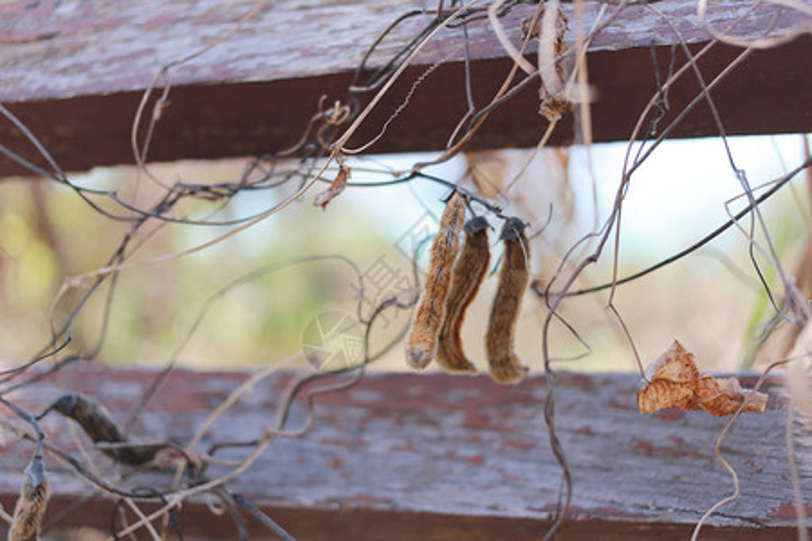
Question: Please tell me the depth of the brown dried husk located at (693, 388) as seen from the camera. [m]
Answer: About 0.368 meters

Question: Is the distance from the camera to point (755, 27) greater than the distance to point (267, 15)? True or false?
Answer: False

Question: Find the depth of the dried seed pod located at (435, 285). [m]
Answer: About 0.373 meters

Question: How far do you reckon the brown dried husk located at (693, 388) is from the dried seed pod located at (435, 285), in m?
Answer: About 0.084 meters

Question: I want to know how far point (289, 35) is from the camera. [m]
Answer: About 0.407 meters

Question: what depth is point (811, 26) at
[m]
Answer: About 0.352 meters

